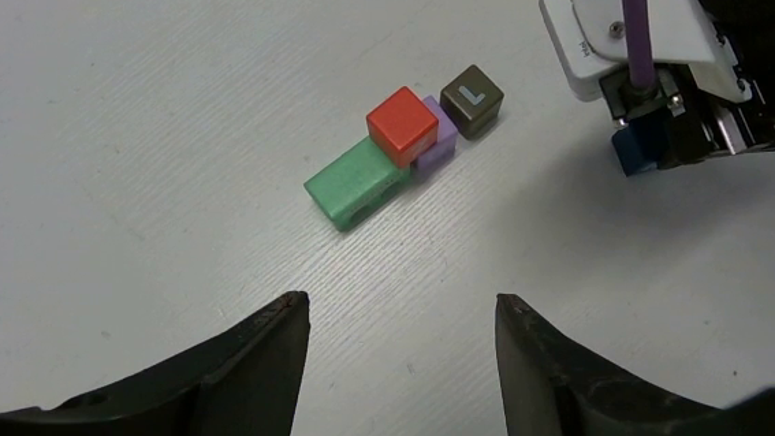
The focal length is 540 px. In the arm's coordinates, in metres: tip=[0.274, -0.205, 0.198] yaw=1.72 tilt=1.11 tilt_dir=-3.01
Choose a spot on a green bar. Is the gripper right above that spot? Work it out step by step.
Green bar: pixel (361, 181)
Where the gripper would land: (401, 340)
Gap right in the picture ≈ -0.026 m
Gap up in the picture ≈ 0.092 m
Picture right, in the arm's axes = (cos(yaw), sin(yaw)) = (cos(1.72), sin(1.72)) = (-0.149, 0.989)
Picture up, in the arm's axes = (-sin(yaw), cos(yaw)) = (-0.989, -0.149)
Move = gap right × picture right + gap up × picture up = -0.026 × (-0.149, 0.989) + 0.092 × (-0.989, -0.149) = (-0.087, -0.039) m
New position = tip + move = (0.274, -0.205) + (-0.087, -0.039) = (0.187, -0.244) m
Length of the move = √((-0.087)² + (-0.039)²) = 0.095 m
Lined up (within 0.02 m)? 0.095 ≥ 0.02, so no
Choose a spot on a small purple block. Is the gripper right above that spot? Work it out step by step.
Small purple block: pixel (443, 151)
Where the gripper would land: (401, 340)
Gap right in the picture ≈ 0.025 m
Gap up in the picture ≈ 0.119 m
Picture right, in the arm's axes = (cos(yaw), sin(yaw)) = (cos(1.72), sin(1.72)) = (-0.149, 0.989)
Picture up, in the arm's axes = (-sin(yaw), cos(yaw)) = (-0.989, -0.149)
Move = gap right × picture right + gap up × picture up = 0.025 × (-0.149, 0.989) + 0.119 × (-0.989, -0.149) = (-0.121, 0.007) m
New position = tip + move = (0.274, -0.205) + (-0.121, 0.007) = (0.153, -0.198) m
Length of the move = √((-0.121)² + 0.007²) = 0.121 m
Lined up (within 0.02 m)? 0.121 ≥ 0.02, so no
